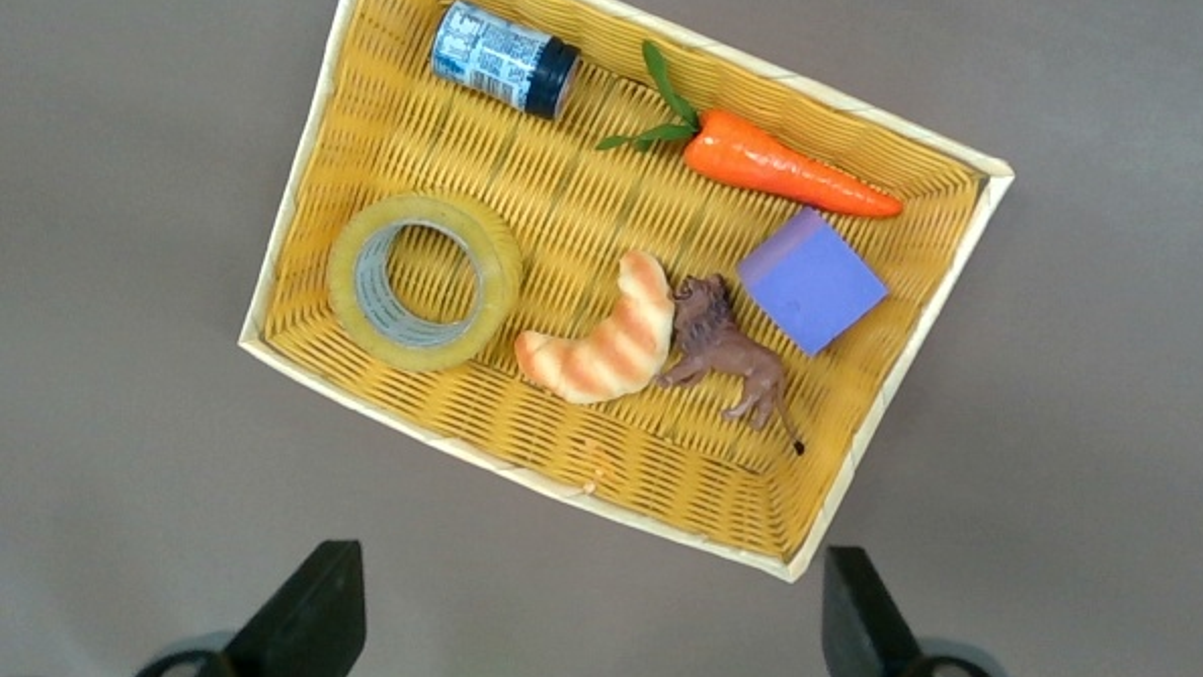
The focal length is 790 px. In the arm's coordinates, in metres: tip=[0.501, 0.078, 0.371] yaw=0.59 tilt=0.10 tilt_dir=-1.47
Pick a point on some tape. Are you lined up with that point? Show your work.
Tape: at (408, 341)
Spot straight below the gripper: (655, 262)
Offset right in the picture ≈ -0.158 m
Offset up in the picture ≈ -0.046 m
Picture right, in the arm's axes = (cos(yaw), sin(yaw)) = (cos(0.59), sin(0.59)) = (0.831, 0.556)
Picture up, in the arm's axes = (-sin(yaw), cos(yaw)) = (-0.556, 0.831)
Move = offset right · picture right + offset up · picture up = -0.158 · (0.831, 0.556) + (-0.046) · (-0.556, 0.831) = (-0.106, -0.126) m
Target = tip + move = (0.501, 0.078) + (-0.106, -0.126) = (0.395, -0.048) m
Length of the move = √((-0.106)² + (-0.126)²) = 0.165 m
Lined up (within 0.02 m)? 0.165 ≥ 0.02, so no
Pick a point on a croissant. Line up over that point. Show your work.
Croissant: at (610, 365)
Spot straight below the gripper: (655, 262)
Offset right in the picture ≈ -0.029 m
Offset up in the picture ≈ -0.065 m
Picture right, in the arm's axes = (cos(yaw), sin(yaw)) = (cos(0.59), sin(0.59)) = (0.831, 0.556)
Picture up, in the arm's axes = (-sin(yaw), cos(yaw)) = (-0.556, 0.831)
Move = offset right · picture right + offset up · picture up = -0.029 · (0.831, 0.556) + (-0.065) · (-0.556, 0.831) = (0.012, -0.070) m
Target = tip + move = (0.501, 0.078) + (0.012, -0.070) = (0.513, 0.008) m
Length of the move = √(0.012² + (-0.070)²) = 0.071 m
Lined up before moving (within 0.02 m)? 0.071 ≥ 0.02, so no
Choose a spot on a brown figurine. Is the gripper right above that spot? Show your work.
Brown figurine: at (709, 337)
Spot straight below the gripper: (655, 262)
Offset right in the picture ≈ 0.034 m
Offset up in the picture ≈ -0.048 m
Picture right, in the arm's axes = (cos(yaw), sin(yaw)) = (cos(0.59), sin(0.59)) = (0.831, 0.556)
Picture up, in the arm's axes = (-sin(yaw), cos(yaw)) = (-0.556, 0.831)
Move = offset right · picture right + offset up · picture up = 0.034 · (0.831, 0.556) + (-0.048) · (-0.556, 0.831) = (0.055, -0.021) m
Target = tip + move = (0.501, 0.078) + (0.055, -0.021) = (0.556, 0.057) m
Length of the move = √(0.055² + (-0.021)²) = 0.059 m
Lined up (within 0.02 m)? 0.059 ≥ 0.02, so no
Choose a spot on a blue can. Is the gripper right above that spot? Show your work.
Blue can: at (519, 63)
Spot straight below the gripper: (655, 262)
Offset right in the picture ≈ -0.076 m
Offset up in the picture ≈ 0.123 m
Picture right, in the arm's axes = (cos(yaw), sin(yaw)) = (cos(0.59), sin(0.59)) = (0.831, 0.556)
Picture up, in the arm's axes = (-sin(yaw), cos(yaw)) = (-0.556, 0.831)
Move = offset right · picture right + offset up · picture up = -0.076 · (0.831, 0.556) + 0.123 · (-0.556, 0.831) = (-0.132, 0.060) m
Target = tip + move = (0.501, 0.078) + (-0.132, 0.060) = (0.369, 0.138) m
Length of the move = √((-0.132)² + 0.060²) = 0.145 m
Lined up (within 0.02 m)? 0.145 ≥ 0.02, so no
